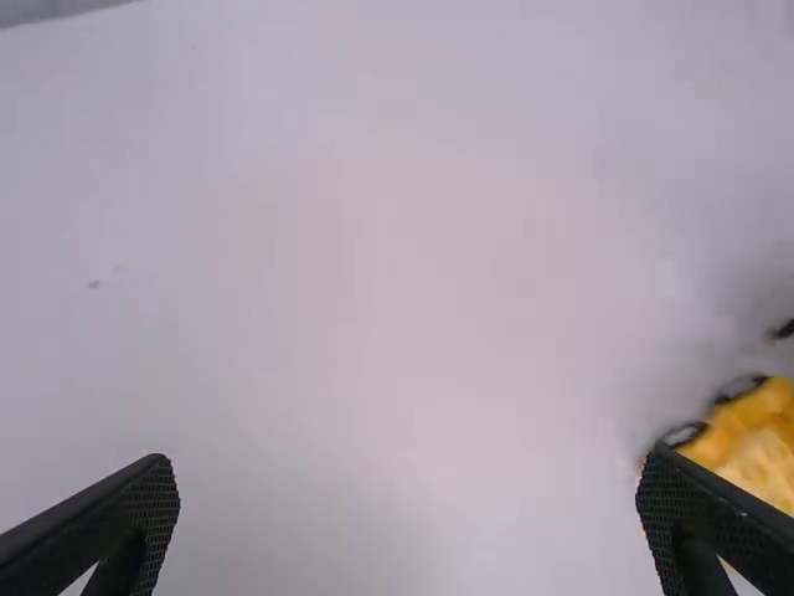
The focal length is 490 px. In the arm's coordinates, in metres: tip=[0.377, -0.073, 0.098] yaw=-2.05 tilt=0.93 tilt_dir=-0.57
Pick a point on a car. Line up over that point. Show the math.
Car: at (757, 453)
Where the gripper would land: (372, 515)
Offset right in the picture ~ 0.167 m
Offset up in the picture ~ 0.024 m
Picture right, in the arm's axes = (cos(yaw), sin(yaw)) = (cos(-2.05), sin(-2.05)) = (-0.461, -0.887)
Picture up, in the arm's axes = (-sin(yaw), cos(yaw)) = (0.887, -0.461)
Move = offset right * picture right + offset up * picture up = 0.167 * (-0.461, -0.887) + 0.024 * (0.887, -0.461) = (-0.056, -0.159) m
Target = tip + move = (0.377, -0.073) + (-0.056, -0.159) = (0.321, -0.232) m
Length of the move = sqrt((-0.056)**2 + (-0.159)**2) = 0.169 m
Lined up to begin with (within 0.02 m)? 0.169 >= 0.02, so no
